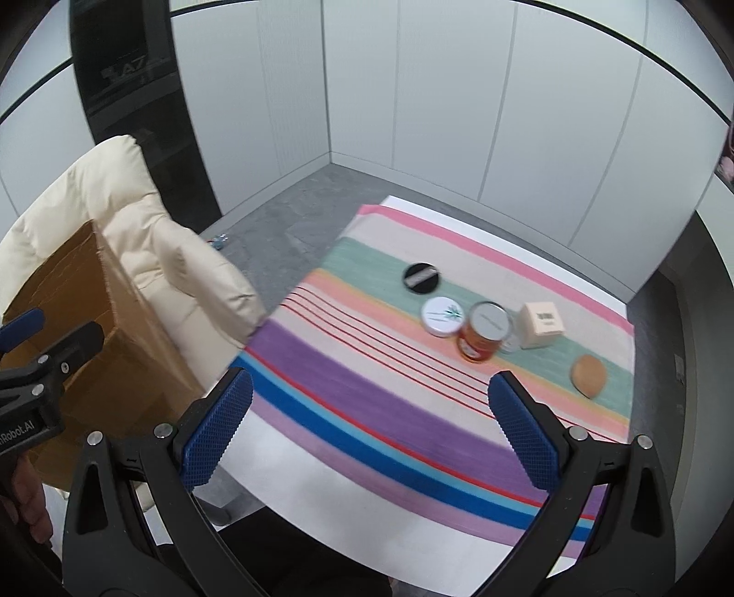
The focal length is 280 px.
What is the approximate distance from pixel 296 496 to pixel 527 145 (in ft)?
4.01

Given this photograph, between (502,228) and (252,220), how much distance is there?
1.19m

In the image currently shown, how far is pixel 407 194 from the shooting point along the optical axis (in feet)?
4.47

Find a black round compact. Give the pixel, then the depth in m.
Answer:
(420, 278), 0.405 m

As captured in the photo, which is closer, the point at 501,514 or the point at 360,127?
the point at 501,514

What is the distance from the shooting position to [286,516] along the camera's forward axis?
222 mm

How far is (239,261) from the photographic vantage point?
3.568ft

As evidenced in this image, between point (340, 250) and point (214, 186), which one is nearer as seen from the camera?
point (340, 250)

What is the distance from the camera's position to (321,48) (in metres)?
1.02

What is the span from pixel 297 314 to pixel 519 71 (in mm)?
1080

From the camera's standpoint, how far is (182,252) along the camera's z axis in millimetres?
369

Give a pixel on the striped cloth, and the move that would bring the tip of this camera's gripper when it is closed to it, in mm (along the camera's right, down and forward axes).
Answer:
(367,381), offset (-2, 72, 195)

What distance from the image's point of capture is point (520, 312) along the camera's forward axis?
0.35 metres

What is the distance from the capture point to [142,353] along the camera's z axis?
0.20 m

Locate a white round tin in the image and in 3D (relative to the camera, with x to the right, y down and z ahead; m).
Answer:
(443, 316), at (0.098, 0.035, 0.362)

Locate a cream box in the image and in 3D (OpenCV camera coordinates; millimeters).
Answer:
[543, 323], at (231, 44, 319)

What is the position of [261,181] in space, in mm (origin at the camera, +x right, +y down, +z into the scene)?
(-523, -528, 1240)

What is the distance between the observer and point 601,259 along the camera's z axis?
0.93 m

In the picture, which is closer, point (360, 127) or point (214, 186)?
point (214, 186)

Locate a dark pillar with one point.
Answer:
[137, 92]

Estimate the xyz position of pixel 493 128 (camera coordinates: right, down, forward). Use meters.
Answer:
(0.497, -0.640, 0.909)

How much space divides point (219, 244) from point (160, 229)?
2.459ft

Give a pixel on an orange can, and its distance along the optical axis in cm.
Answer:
(485, 330), 29.9 cm
